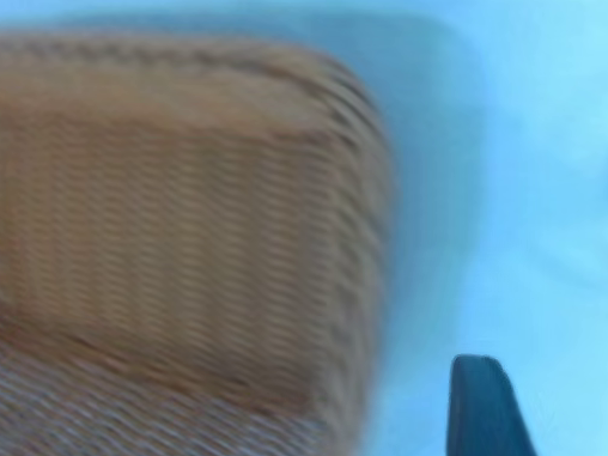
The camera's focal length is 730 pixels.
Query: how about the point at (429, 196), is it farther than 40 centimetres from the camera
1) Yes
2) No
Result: 2) No
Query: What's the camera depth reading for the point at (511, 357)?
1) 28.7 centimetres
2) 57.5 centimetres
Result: 1) 28.7 centimetres
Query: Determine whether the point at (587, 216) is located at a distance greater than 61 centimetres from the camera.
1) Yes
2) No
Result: 2) No
